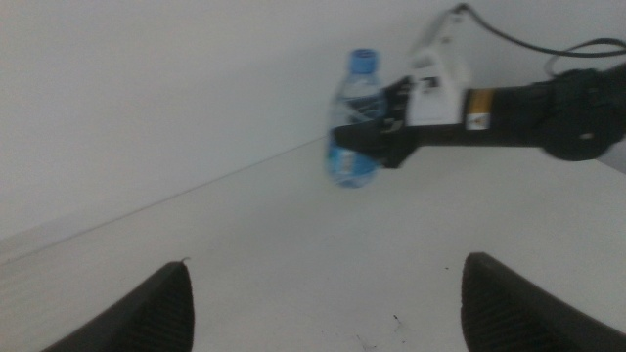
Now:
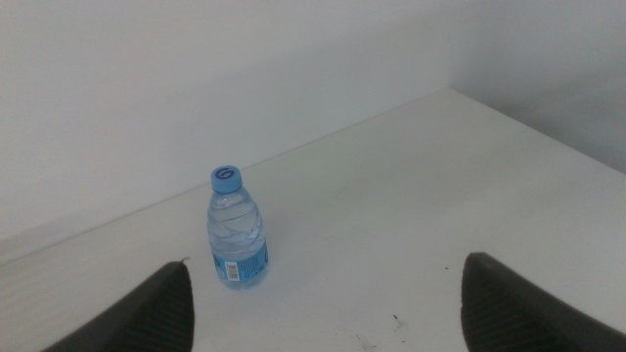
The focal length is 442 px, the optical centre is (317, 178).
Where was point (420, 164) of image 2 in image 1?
[420, 164]
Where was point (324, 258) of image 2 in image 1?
[324, 258]
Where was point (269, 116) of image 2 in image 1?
[270, 116]
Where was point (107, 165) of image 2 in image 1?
[107, 165]
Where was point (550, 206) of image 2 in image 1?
[550, 207]
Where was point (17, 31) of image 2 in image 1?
[17, 31]
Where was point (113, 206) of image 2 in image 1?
[114, 206]
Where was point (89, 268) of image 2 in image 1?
[89, 267]
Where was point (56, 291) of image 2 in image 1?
[56, 291]
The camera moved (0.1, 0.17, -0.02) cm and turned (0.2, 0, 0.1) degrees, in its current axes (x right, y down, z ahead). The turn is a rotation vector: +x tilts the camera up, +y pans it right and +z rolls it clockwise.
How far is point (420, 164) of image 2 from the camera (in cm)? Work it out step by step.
In image 1: (420, 164)
Lens distortion: small
Without the rotation = (420, 164) rotated by (-0.2, 0, -0.1) degrees = (420, 165)
Parallax in y = 165 − 164 = 1 px, too small to triangulate
Depth ≈ 73.6 cm
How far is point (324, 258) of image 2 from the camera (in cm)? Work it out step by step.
In image 1: (324, 258)
Lens distortion: small
Without the rotation = (324, 258) rotated by (-0.2, 0, -0.1) degrees = (324, 260)
Parallax in y = 260 − 258 = 2 px, too small to triangulate
Depth ≈ 58.6 cm
